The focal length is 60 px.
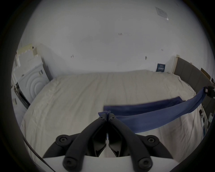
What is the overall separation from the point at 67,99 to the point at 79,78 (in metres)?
0.331

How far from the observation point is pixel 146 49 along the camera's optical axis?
609mm

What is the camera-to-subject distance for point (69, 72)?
86.2 cm

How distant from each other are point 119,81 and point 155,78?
1.343 feet

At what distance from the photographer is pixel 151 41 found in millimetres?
536

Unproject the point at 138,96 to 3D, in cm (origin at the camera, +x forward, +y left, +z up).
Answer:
(39.7, -21.2, -6.9)

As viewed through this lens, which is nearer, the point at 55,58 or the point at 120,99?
the point at 120,99

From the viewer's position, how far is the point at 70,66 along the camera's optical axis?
2.643 feet

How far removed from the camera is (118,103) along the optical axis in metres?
0.366

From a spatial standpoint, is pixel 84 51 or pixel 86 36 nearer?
pixel 86 36

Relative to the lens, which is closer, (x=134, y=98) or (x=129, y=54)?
(x=134, y=98)

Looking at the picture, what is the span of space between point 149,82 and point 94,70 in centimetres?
68.0

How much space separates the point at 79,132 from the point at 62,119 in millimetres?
140

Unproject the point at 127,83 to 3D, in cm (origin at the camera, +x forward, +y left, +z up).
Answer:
(53.8, -17.6, 2.8)

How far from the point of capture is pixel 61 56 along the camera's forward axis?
27.62 inches

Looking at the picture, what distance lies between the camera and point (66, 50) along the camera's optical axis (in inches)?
25.90

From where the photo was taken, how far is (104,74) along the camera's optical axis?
720 mm
